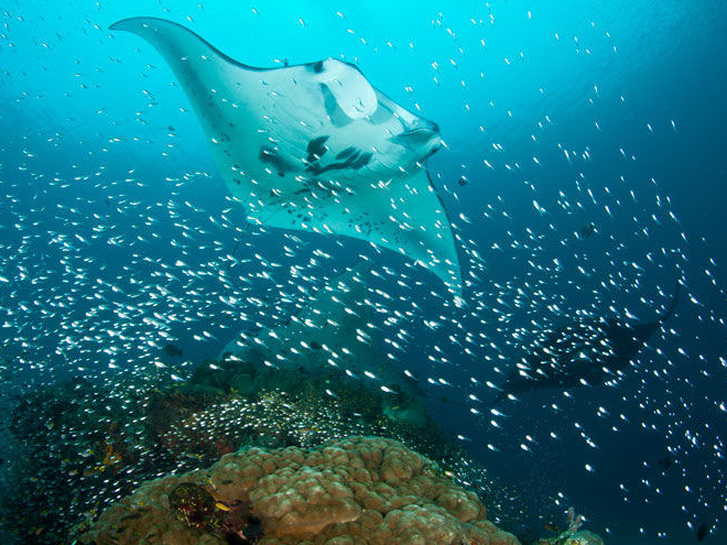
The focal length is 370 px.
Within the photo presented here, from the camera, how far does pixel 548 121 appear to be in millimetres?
22111

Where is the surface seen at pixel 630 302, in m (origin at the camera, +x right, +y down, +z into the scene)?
(27.13, 3.01, 37.12)

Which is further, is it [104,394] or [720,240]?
[720,240]

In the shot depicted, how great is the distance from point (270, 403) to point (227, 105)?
5516mm

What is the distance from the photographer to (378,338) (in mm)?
12345

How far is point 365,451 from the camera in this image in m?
3.90

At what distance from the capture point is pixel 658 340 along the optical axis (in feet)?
95.5

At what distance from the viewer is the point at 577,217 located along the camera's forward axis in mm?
27730

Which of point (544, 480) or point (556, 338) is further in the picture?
point (544, 480)

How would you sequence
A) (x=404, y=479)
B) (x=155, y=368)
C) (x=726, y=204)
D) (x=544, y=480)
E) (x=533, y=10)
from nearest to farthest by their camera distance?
(x=404, y=479), (x=155, y=368), (x=533, y=10), (x=544, y=480), (x=726, y=204)

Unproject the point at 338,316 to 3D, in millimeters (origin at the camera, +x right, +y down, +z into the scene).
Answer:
(-740, 1310, 10923)

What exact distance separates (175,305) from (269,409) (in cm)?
309

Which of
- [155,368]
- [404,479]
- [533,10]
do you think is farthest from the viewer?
[533,10]

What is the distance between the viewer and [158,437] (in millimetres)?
6399

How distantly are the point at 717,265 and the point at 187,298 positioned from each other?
4068cm

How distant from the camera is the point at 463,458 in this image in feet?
29.7

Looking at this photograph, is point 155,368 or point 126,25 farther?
point 155,368

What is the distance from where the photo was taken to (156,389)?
730 centimetres

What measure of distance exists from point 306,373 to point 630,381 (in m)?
35.2

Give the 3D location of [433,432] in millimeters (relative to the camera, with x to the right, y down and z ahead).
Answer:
(1608, 3672, 8435)

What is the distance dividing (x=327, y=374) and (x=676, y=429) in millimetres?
34540

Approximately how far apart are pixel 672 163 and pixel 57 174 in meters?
49.2

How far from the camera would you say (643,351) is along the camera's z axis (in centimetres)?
2588
